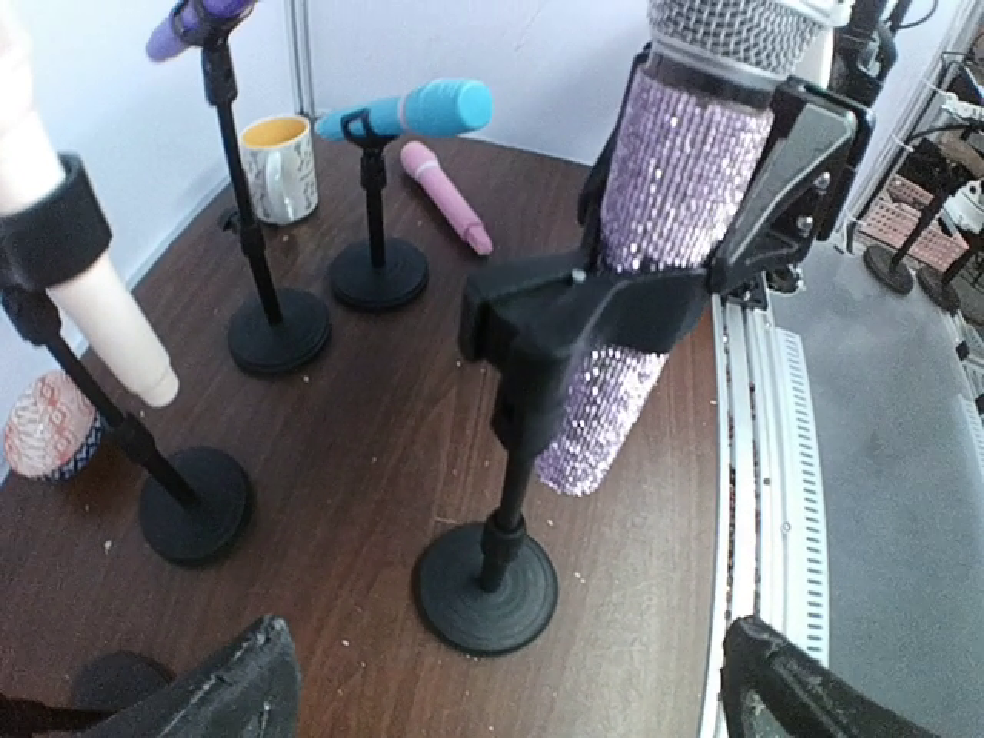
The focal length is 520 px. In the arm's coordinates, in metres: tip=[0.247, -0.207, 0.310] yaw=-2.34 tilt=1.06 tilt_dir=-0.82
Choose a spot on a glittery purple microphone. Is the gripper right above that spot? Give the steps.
Glittery purple microphone: at (692, 134)
Where the gripper would land: (473, 697)
Error right in the image: about 0.041 m
Error up in the image: about 0.110 m
Image right, in the arm's axes = (cos(yaw), sin(yaw)) = (cos(-2.34), sin(-2.34)) = (-0.696, -0.718)
Image up, in the arm's axes = (-sin(yaw), cos(yaw)) = (0.718, -0.696)
Move = error right * image right + error up * image up = 0.041 * (-0.696, -0.718) + 0.110 * (0.718, -0.696) = (0.050, -0.106) m
Target = tip + move = (0.247, -0.207) + (0.050, -0.106) = (0.297, -0.313) m
Distance to move = sqrt(0.050^2 + (-0.106)^2) = 0.117 m
Lined up (within 0.02 m)? 0.117 >= 0.02, so no
